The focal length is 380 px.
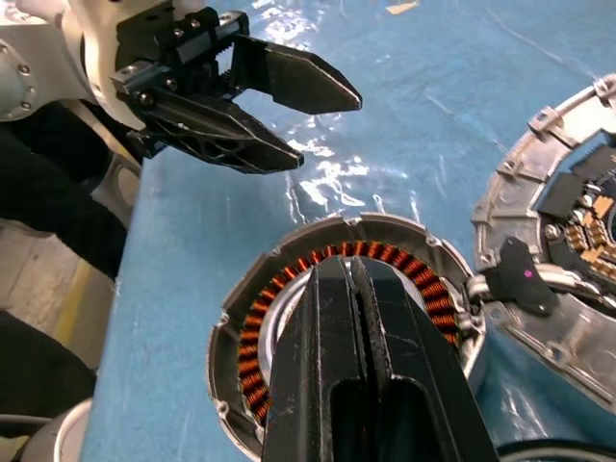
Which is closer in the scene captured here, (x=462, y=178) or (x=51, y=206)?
(x=462, y=178)

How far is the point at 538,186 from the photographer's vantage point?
0.379 feet

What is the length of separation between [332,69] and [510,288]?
129 mm

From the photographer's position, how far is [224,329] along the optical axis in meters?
0.150

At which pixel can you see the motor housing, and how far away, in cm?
[289, 289], 15.0 cm

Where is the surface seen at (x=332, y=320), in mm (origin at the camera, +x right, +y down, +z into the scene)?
(5, 16, 69)

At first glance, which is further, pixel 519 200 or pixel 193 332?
pixel 193 332

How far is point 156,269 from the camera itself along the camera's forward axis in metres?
0.248

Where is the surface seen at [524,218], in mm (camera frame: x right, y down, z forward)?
(66, -5, 114)

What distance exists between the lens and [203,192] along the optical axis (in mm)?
284

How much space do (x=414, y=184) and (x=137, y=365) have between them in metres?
0.179

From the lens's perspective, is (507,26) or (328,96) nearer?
(328,96)

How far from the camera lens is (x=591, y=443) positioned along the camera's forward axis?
0.357 feet

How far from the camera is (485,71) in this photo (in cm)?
25.6

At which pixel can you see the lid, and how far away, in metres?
[568,241], 0.105 metres

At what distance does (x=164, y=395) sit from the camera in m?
0.183

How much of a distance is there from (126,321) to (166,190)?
0.387 feet

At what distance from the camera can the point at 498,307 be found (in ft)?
0.344

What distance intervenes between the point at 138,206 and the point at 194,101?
17.4 centimetres
